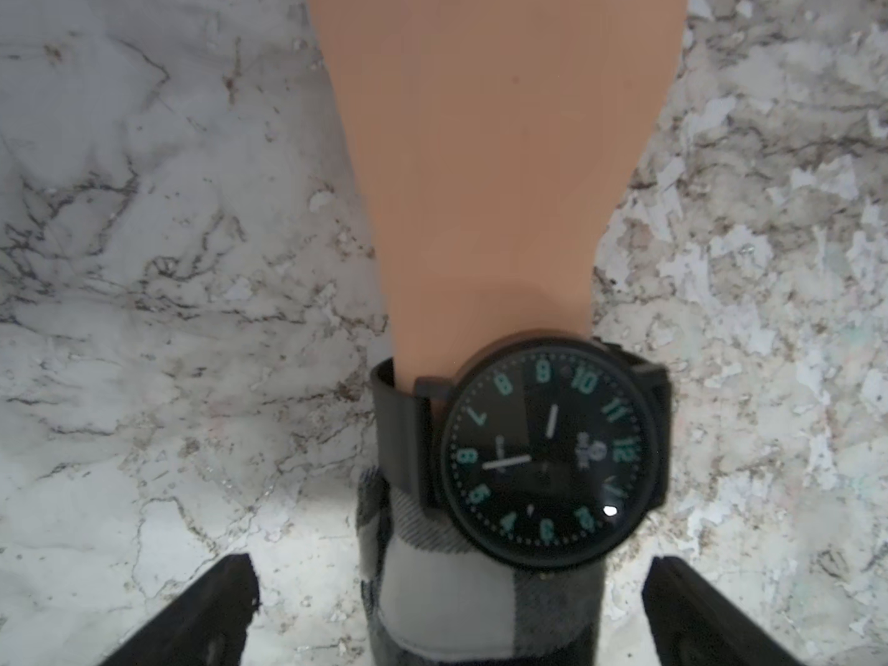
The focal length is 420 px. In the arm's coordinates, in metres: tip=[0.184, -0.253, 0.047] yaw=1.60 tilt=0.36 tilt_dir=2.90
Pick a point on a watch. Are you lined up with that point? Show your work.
Watch: at (551, 450)
Spot straight below the gripper: (445, 573)
Error right in the image ~ 0.020 m
Error up in the image ~ 0.030 m
Image right, in the arm's axes = (cos(yaw), sin(yaw)) = (cos(1.60), sin(1.60)) = (-0.029, 1.000)
Image up, in the arm's axes = (-sin(yaw), cos(yaw)) = (-1.000, -0.029)
Move = error right * image right + error up * image up = 0.020 * (-0.029, 1.000) + 0.030 * (-1.000, -0.029) = (-0.031, 0.019) m
New position = tip + move = (0.184, -0.253) + (-0.031, 0.019) = (0.153, -0.234) m
Length of the move = sqrt((-0.031)**2 + 0.019**2) = 0.036 m
Lined up (within 0.02 m)? 0.036 >= 0.02, so no
